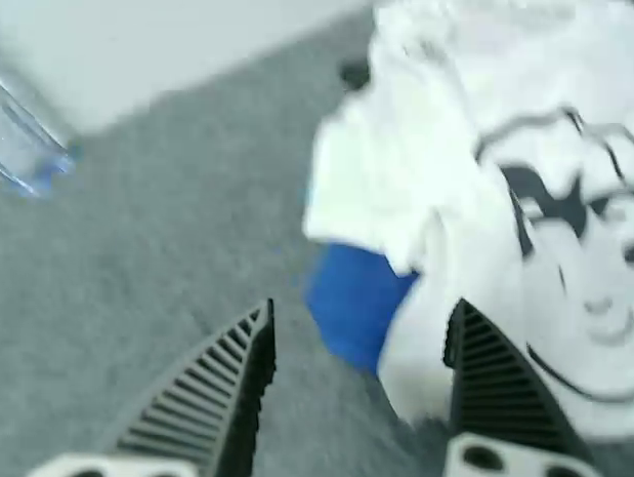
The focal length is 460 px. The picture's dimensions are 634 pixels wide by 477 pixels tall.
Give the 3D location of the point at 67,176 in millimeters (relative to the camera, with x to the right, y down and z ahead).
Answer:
(-243, -60, 448)

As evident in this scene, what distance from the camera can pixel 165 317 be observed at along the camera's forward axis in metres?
0.313

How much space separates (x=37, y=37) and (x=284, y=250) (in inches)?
12.78

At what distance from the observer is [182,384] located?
95 millimetres

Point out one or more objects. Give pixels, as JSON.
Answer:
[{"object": "blue shirt", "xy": [360, 299]}]

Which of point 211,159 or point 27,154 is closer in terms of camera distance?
point 211,159

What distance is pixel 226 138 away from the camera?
405 millimetres

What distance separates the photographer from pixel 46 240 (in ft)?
1.317

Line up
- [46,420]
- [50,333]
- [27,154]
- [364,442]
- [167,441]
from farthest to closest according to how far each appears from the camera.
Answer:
[27,154] → [50,333] → [46,420] → [364,442] → [167,441]

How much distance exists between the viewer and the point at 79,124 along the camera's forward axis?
1.589 feet

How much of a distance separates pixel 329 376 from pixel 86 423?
0.515 ft

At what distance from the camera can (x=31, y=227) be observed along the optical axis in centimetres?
42.0

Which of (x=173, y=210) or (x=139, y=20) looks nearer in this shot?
(x=173, y=210)

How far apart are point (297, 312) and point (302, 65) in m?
0.255

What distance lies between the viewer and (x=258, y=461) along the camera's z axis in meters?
0.243

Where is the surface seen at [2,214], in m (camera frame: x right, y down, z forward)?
(-0.305, -0.023, 0.446)

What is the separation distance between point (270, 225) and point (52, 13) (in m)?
0.293

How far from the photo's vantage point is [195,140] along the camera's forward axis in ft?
1.372
